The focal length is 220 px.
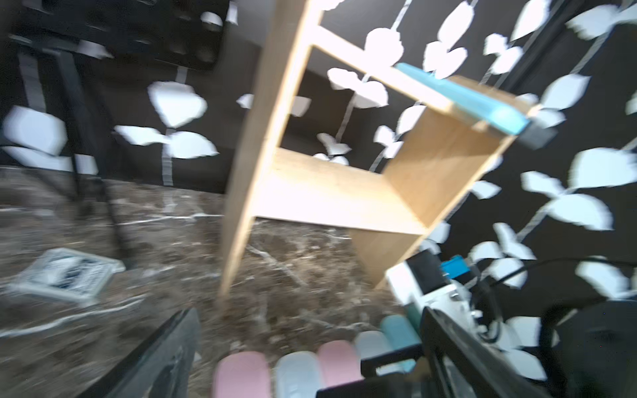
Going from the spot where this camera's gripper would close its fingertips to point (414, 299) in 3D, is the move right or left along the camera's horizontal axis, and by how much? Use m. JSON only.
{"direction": "right", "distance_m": 0.084}

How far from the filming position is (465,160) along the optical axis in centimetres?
42.8

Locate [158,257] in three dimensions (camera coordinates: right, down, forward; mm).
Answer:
(-294, 115, 425)

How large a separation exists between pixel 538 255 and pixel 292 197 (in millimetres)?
732

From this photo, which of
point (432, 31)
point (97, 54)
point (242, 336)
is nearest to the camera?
point (242, 336)

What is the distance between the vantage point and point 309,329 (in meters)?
0.438

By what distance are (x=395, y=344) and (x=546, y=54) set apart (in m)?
0.882

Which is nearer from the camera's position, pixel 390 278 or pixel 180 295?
pixel 390 278

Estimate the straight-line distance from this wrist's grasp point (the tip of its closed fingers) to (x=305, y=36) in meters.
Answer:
0.216

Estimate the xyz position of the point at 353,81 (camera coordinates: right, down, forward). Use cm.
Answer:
(10.8, -27.7, 59.2)

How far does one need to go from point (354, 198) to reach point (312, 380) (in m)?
0.306

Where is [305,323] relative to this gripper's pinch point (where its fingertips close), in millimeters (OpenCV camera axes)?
(-16, 193, 348)

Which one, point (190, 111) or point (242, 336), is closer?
point (242, 336)

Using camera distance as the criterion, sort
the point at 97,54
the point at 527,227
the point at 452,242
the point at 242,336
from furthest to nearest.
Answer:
the point at 452,242, the point at 527,227, the point at 97,54, the point at 242,336

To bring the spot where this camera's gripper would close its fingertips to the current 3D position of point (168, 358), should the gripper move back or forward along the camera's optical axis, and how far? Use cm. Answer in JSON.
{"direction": "back", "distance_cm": 2.5}

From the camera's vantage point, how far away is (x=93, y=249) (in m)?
0.389

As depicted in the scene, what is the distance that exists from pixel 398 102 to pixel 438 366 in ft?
2.287

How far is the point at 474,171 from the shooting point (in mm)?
411

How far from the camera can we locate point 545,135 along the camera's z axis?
0.311 metres

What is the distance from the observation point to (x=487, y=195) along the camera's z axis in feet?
2.458

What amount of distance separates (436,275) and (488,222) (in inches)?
28.77

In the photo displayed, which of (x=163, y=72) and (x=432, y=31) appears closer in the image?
(x=163, y=72)

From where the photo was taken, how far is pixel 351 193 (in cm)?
46.5

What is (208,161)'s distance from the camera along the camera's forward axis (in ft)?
1.958

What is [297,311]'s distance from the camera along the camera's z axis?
456 millimetres

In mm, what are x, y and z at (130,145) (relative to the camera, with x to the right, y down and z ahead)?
(-421, -103, 516)

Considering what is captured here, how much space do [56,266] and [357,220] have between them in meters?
0.473
